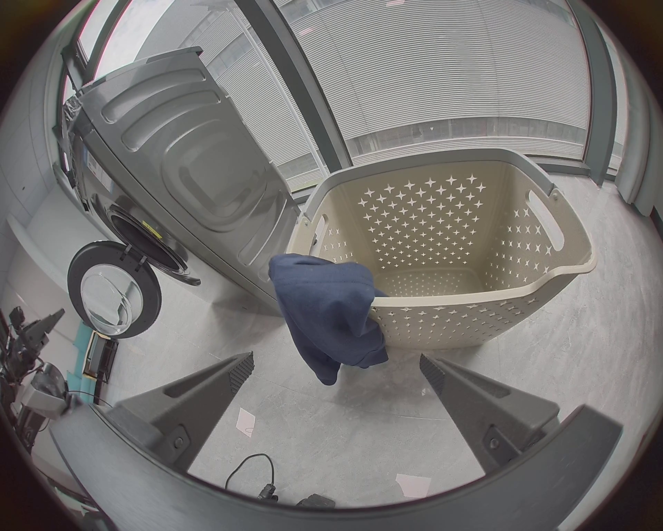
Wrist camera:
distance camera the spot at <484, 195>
around 265 millimeters
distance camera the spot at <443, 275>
around 467 millimeters
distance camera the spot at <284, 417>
around 404 millimeters
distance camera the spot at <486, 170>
around 231 millimeters
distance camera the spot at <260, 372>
around 520 millimeters
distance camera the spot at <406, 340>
around 316 millimeters
